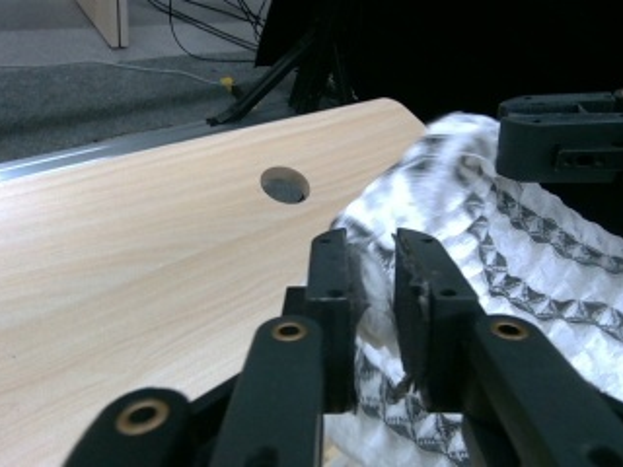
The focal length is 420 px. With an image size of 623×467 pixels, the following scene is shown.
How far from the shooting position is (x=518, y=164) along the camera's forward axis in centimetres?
14.8

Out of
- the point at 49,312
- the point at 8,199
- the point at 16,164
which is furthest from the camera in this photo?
the point at 16,164

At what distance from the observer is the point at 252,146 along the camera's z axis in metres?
0.434

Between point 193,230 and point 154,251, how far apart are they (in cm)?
3.6

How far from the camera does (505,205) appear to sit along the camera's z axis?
16.7cm

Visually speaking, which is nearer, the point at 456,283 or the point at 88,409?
the point at 456,283

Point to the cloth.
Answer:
[513, 263]

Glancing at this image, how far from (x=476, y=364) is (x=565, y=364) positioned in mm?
13

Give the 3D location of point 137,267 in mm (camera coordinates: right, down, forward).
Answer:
(-126, 25, 316)

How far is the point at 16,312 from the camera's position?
274mm

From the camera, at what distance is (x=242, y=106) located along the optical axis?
1392 mm

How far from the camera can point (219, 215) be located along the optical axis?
36.8 centimetres

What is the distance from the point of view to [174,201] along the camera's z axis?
1.189 feet

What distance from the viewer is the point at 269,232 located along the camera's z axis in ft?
1.218

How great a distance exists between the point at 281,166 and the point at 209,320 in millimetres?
183

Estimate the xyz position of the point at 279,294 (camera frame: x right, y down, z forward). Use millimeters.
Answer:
(-25, 48, 335)

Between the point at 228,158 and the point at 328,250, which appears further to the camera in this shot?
the point at 228,158

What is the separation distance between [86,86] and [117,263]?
1229 millimetres
